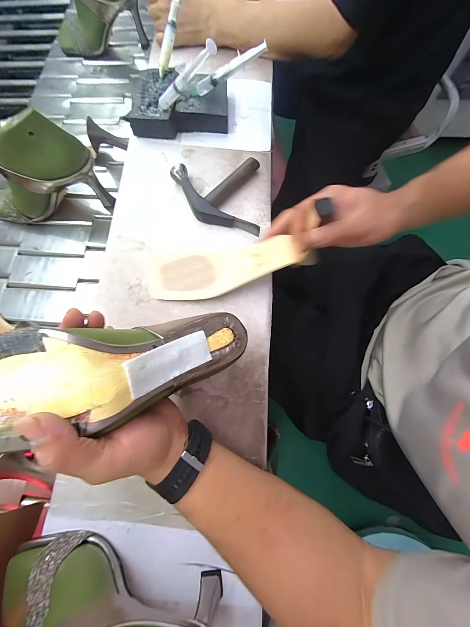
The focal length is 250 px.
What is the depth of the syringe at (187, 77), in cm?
35.8
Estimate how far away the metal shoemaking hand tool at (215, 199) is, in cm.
38.3
